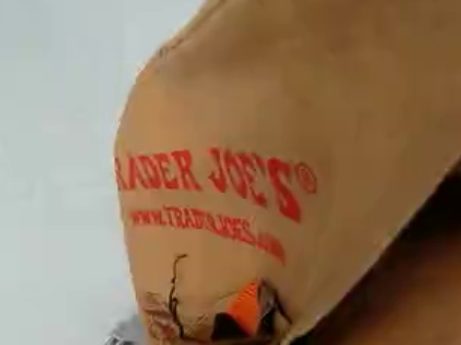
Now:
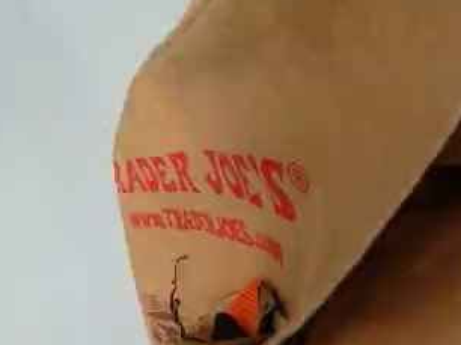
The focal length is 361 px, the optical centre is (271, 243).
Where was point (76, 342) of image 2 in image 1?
out of view
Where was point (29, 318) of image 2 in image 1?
out of view
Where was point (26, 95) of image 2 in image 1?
out of view
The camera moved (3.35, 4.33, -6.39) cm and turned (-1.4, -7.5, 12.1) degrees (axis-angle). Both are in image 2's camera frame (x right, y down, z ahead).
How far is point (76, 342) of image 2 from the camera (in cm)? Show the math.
Same point in image 1: out of view, so can't triangulate
Depth ≈ 83.2 cm
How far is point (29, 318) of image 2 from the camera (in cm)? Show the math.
Same point in image 1: out of view, so can't triangulate
Depth ≈ 82.1 cm
